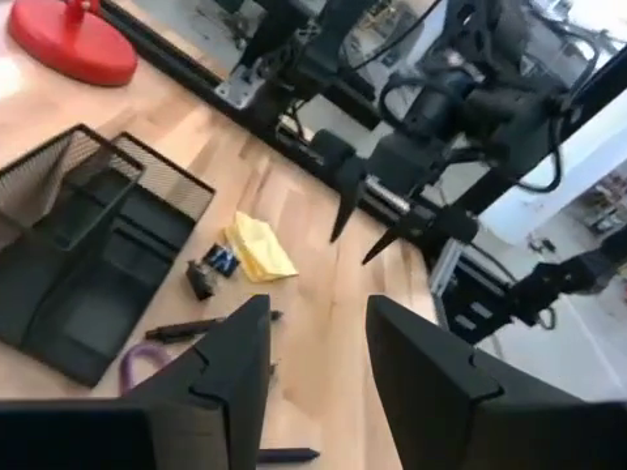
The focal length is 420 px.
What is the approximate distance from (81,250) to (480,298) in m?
0.740

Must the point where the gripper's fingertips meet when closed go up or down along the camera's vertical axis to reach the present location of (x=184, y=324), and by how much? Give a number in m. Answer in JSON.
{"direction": "down", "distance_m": 0.053}

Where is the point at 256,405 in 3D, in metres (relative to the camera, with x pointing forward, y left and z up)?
(0.081, 0.011, -0.033)

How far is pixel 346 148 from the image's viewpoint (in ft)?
1.424

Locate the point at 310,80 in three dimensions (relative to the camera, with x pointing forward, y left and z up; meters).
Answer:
(0.601, 0.006, 0.219)

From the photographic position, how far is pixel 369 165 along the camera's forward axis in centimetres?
39.7

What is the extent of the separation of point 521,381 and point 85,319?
11.71 inches

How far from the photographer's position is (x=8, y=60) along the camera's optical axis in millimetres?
428

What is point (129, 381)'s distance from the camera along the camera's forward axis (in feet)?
0.914

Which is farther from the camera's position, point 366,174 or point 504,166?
point 366,174

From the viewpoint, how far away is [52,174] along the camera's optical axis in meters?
0.297

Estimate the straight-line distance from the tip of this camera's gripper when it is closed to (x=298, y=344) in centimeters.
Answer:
31.2

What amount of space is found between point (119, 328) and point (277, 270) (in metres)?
0.185

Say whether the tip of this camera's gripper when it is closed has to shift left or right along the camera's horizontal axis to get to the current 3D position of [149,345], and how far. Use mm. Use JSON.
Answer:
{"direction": "left", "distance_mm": 125}

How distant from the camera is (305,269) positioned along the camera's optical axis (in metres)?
0.507

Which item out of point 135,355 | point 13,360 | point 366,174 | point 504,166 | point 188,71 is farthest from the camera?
point 188,71

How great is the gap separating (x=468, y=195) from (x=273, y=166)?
1.078 ft

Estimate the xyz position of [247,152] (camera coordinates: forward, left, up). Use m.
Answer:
(0.629, 0.100, 0.124)

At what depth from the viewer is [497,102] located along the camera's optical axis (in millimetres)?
369

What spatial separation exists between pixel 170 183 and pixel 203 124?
0.657 ft

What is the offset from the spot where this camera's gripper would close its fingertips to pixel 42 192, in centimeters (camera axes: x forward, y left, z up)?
(18.1, 19.8, 5.1)

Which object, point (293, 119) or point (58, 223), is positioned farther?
point (293, 119)

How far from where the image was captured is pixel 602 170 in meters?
3.394

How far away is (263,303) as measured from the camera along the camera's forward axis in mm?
99

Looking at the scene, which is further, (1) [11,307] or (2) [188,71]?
(2) [188,71]

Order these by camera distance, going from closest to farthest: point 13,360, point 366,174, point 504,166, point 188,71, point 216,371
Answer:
1. point 216,371
2. point 13,360
3. point 504,166
4. point 366,174
5. point 188,71

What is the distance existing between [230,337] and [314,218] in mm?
535
